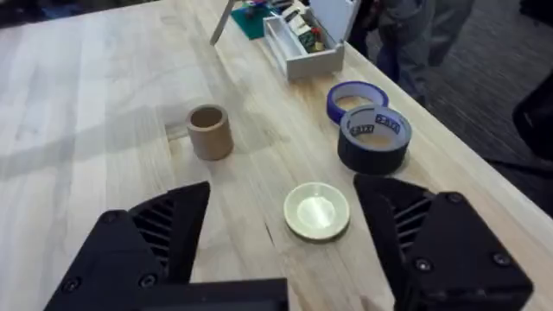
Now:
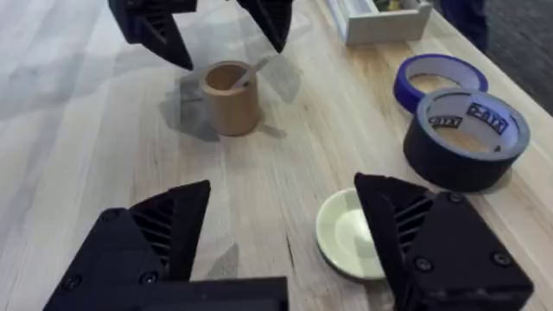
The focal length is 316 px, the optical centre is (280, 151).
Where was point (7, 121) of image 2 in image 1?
[24, 174]
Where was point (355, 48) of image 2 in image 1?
[295, 82]
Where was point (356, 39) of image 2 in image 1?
[294, 75]
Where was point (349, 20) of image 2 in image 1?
[287, 62]
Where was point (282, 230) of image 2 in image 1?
[261, 219]
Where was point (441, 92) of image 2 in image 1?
[356, 109]
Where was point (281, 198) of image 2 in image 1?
[257, 198]
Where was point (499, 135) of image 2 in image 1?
[397, 133]
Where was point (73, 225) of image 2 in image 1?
hidden
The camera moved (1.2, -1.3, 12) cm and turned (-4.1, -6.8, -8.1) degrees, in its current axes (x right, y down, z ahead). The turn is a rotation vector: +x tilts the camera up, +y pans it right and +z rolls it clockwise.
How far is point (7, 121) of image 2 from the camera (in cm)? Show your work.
Same point in image 1: (24, 174)
Lens distortion: small
Without the rotation = (24, 174) rotated by (4.1, 6.8, 8.1) degrees = (81, 120)
Parallax in x = 81 − 7 = 74 px
Pixels from centre = 81 − 280 = -199 px
Depth = (focal length × move right − pixels from centre × move ahead) ÷ parallax = (316 × 1.2 − (-199) × 12) ÷ 74 = (379.2 − (-2388)) ÷ 74 = 2767.2 ÷ 74 = 37.4 cm
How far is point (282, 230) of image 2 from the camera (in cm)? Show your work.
Same point in image 1: (261, 219)
Lens distortion: small
Without the rotation = (261, 219) rotated by (4.1, 6.8, 8.1) degrees = (291, 195)
Parallax in y = 195 − 230 = -35 px
Pixels from centre = 195 − 151 = 44 px
Depth = (focal length × move down − pixels from centre × move ahead) ÷ parallax = (316 × (-1.3) − 44 × 12) ÷ (-35) = (-410.8 − 528) ÷ (-35) = -938.8 ÷ (-35) = 26.8 cm
